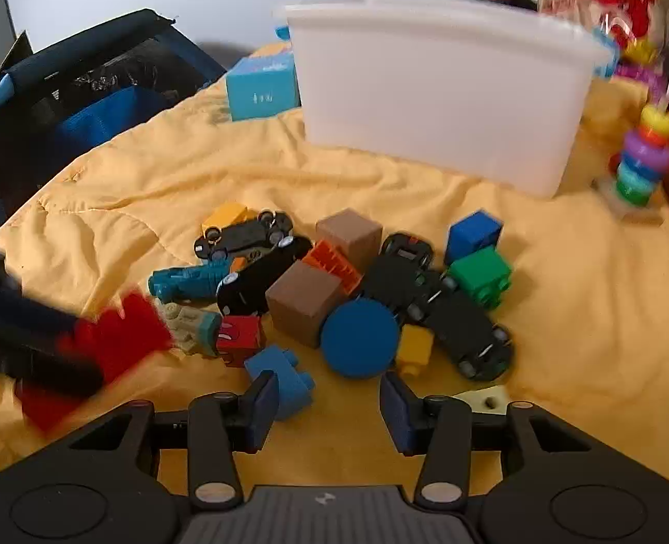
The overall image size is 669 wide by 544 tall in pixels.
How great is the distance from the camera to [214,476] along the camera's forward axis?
60mm

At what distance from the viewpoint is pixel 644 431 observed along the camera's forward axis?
0.133 metres

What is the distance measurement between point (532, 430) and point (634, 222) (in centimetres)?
28.9

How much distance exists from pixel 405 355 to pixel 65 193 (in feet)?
1.223

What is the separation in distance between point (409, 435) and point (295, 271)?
123 millimetres

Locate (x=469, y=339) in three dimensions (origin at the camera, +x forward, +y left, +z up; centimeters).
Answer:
(17.6, -6.5, -3.2)

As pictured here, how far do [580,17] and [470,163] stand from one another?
1.282ft

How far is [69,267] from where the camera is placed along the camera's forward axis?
24.2 centimetres

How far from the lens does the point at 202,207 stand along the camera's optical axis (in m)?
0.285

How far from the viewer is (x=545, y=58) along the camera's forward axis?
202mm

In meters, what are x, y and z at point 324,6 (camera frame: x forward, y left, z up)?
(0.243, 0.007, 0.203)

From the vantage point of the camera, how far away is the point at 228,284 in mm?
198

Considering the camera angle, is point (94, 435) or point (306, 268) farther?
point (306, 268)

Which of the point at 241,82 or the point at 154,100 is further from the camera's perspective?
the point at 154,100

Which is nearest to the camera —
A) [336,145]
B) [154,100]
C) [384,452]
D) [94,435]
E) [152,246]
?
[94,435]

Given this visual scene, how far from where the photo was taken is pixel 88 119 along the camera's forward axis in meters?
0.586

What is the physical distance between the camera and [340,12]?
0.240 meters
